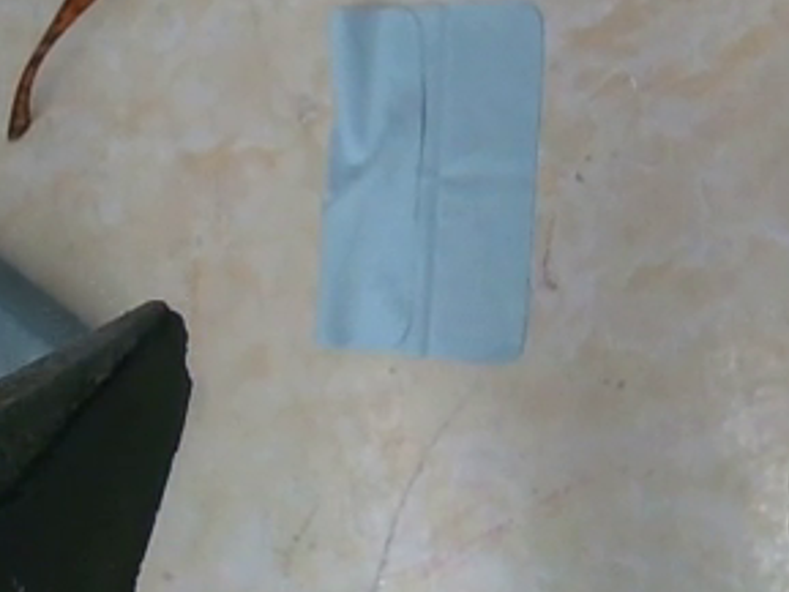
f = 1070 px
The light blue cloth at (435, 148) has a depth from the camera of 0.42 m.
